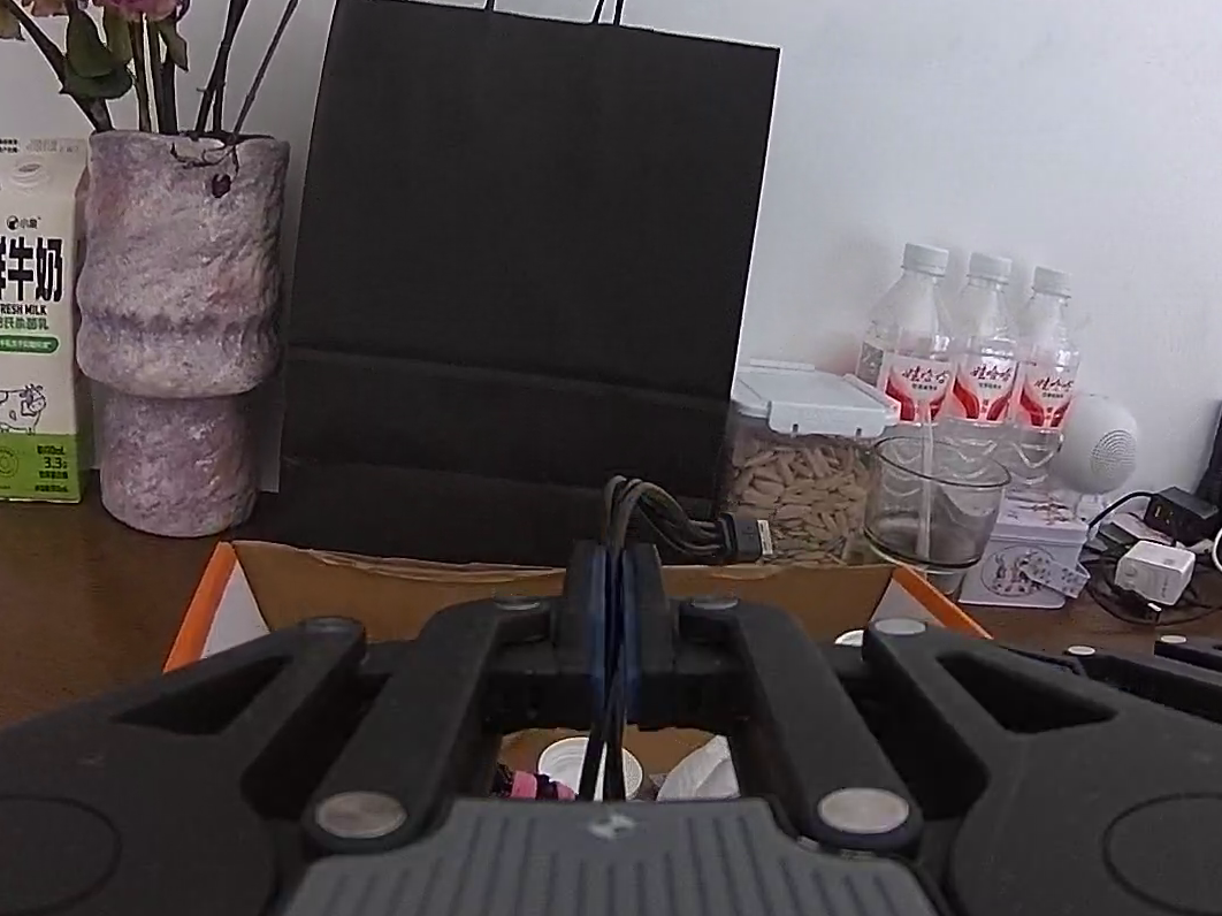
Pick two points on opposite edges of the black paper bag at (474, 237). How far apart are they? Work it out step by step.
Physical size ≈ 25.0 cm
Edge pixels: (302, 216), (746, 271)
Size in pixels = √((746 - 302)² + (271 - 216)²) = 447 px
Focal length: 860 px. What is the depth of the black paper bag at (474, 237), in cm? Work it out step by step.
Distance from the camera = focal length × physical size / size in pixels = 860 × 25.0 / 447 = 48.1 cm
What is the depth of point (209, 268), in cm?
44.0
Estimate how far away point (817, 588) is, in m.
0.41
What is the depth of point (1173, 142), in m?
0.63
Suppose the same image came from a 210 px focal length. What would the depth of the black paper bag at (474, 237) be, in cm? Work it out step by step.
Distance from the camera = focal length × physical size / size in pixels = 210 × 25.0 / 447 = 11.7 cm
